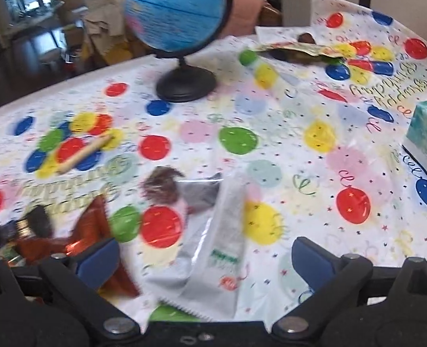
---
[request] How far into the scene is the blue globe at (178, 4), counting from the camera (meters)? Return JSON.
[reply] {"answer_m": 0.303}
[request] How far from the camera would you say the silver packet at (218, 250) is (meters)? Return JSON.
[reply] {"answer_m": 0.213}
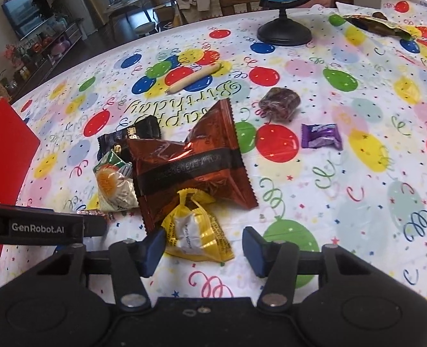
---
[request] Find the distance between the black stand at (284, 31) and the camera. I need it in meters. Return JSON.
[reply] {"answer_m": 0.334}
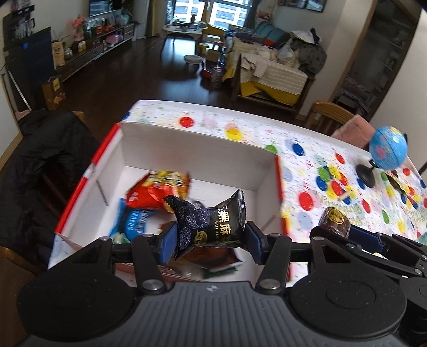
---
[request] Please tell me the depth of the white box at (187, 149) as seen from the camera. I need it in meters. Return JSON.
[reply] {"answer_m": 0.337}
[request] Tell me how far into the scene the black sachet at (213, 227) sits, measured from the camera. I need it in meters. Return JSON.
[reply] {"answer_m": 0.142}
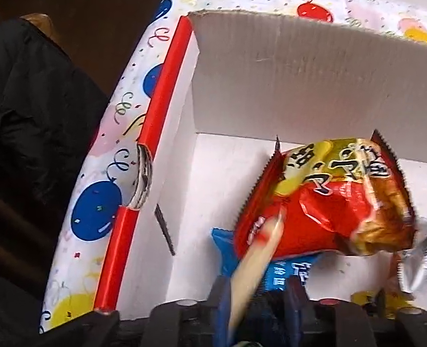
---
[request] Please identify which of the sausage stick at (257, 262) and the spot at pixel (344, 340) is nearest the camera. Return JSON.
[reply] {"answer": "spot at pixel (344, 340)"}
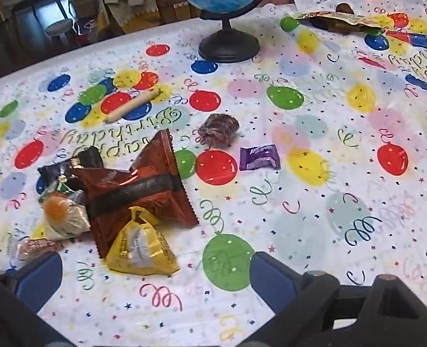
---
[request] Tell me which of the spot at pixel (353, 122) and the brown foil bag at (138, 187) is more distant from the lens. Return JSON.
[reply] {"answer": "spot at pixel (353, 122)"}
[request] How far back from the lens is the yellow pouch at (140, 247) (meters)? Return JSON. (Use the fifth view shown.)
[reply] {"answer_m": 0.236}
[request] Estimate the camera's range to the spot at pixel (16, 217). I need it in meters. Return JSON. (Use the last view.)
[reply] {"answer_m": 0.305}
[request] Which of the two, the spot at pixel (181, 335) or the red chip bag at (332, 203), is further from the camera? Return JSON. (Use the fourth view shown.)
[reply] {"answer": "red chip bag at (332, 203)"}
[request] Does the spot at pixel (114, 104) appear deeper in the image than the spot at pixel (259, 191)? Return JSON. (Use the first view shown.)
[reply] {"answer": true}
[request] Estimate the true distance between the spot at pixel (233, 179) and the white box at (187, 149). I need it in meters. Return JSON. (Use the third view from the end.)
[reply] {"answer_m": 0.106}
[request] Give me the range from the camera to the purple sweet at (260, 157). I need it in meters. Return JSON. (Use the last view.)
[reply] {"answer_m": 0.328}
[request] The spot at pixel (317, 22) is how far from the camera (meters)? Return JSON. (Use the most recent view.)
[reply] {"answer_m": 0.530}
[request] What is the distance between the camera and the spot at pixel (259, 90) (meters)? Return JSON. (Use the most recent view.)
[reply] {"answer_m": 0.409}
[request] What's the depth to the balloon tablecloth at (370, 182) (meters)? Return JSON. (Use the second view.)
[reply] {"answer_m": 0.173}
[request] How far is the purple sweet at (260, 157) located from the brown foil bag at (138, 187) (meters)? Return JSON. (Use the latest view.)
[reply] {"answer_m": 0.132}
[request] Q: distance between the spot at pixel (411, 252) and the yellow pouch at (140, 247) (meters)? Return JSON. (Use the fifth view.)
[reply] {"answer_m": 0.225}
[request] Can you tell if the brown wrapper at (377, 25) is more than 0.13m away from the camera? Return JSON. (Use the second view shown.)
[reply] {"answer": true}
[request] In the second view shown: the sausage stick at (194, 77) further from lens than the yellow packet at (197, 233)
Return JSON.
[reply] {"answer": true}
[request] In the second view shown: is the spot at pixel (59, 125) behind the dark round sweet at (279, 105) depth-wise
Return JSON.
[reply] {"answer": true}
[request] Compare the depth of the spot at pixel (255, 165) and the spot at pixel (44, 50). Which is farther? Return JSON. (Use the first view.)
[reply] {"answer": "spot at pixel (44, 50)"}
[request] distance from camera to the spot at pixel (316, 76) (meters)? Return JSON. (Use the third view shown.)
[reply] {"answer_m": 1.725}
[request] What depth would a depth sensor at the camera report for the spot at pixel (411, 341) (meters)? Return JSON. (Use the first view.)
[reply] {"answer_m": 0.044}
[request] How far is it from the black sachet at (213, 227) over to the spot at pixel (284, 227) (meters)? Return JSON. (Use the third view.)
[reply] {"answer_m": 0.142}
